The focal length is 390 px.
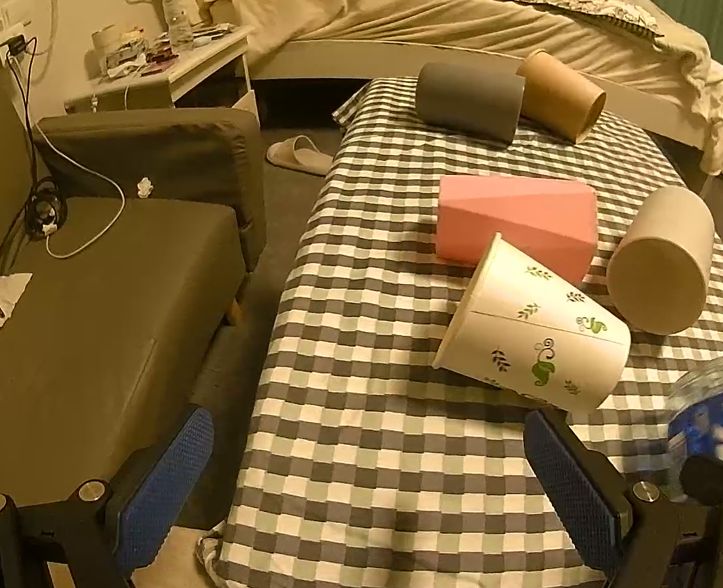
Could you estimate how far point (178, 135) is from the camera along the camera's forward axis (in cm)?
57.5

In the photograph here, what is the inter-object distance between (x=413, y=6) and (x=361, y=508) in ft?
4.140

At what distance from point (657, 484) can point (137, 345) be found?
54.9 cm

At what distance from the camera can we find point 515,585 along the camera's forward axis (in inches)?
4.96

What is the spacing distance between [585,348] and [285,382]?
14.4cm

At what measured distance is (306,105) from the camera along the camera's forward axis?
58.50 inches

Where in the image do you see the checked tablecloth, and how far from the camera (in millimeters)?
(381, 500), 156 millimeters

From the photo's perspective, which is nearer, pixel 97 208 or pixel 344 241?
pixel 344 241

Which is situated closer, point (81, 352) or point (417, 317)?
point (417, 317)

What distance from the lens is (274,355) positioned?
8.11 inches

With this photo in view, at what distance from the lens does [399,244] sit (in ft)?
0.843

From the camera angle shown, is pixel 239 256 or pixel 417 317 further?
pixel 239 256

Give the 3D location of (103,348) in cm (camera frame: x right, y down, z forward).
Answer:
(-35.1, 7.2, 44.7)

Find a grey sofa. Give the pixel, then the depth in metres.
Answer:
[94, 308], 0.485 metres

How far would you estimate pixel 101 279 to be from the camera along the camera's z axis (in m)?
0.520

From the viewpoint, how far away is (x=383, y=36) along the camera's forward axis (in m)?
1.036

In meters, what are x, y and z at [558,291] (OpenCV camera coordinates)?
(0.085, -0.001, 0.154)

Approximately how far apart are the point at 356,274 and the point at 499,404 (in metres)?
0.114

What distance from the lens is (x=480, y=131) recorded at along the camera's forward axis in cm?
34.2

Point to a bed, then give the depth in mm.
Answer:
(445, 14), 947 mm
